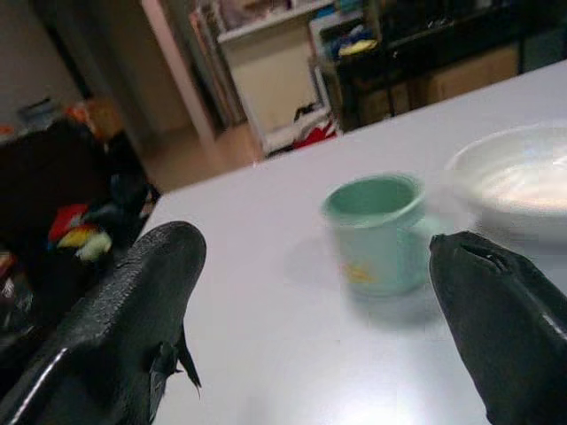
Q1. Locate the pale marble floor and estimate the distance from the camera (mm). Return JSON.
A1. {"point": null, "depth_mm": null}

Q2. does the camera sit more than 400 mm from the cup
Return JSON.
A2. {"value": false}

